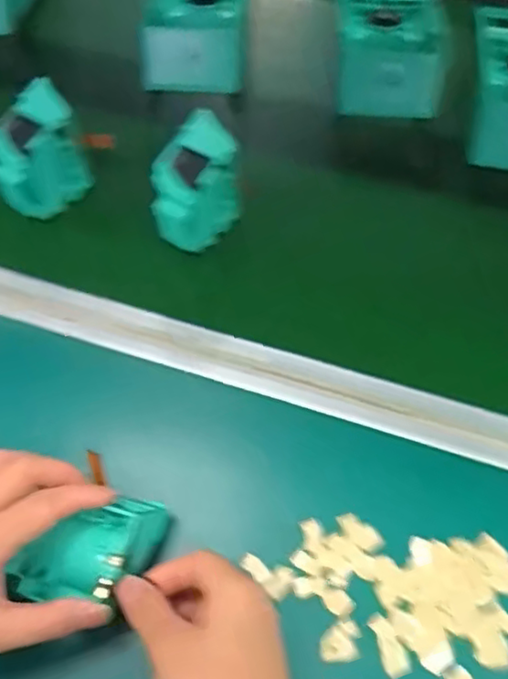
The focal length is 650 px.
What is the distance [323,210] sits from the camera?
0.524 metres

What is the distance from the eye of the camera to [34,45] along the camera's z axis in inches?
24.03

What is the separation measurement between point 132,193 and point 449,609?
38.4cm

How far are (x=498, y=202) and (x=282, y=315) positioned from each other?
7.62 inches

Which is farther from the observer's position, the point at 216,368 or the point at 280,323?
the point at 280,323

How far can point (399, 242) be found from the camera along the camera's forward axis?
0.531 m

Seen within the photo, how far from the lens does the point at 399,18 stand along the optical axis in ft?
2.000

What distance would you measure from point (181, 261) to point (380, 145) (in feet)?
0.645

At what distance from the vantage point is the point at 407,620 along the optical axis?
1.257ft

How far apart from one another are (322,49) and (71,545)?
0.472 meters

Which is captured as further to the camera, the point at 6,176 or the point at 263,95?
the point at 263,95

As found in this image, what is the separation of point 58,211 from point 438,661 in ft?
1.391

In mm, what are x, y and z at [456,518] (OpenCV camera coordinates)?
(133, 119, 417)

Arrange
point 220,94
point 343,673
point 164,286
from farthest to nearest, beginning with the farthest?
1. point 220,94
2. point 164,286
3. point 343,673

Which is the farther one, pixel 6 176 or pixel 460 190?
pixel 460 190

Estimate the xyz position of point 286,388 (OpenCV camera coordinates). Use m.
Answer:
(0.023, 0.036, 0.458)

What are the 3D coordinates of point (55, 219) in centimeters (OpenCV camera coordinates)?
(-15.8, -9.3, 52.3)

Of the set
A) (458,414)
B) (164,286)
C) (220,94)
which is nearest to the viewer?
(458,414)

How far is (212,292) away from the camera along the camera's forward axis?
0.507 m

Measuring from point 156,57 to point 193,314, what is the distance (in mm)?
220

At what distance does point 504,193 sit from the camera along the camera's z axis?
530mm

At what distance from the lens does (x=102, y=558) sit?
0.362m

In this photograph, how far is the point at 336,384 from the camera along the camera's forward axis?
0.457m
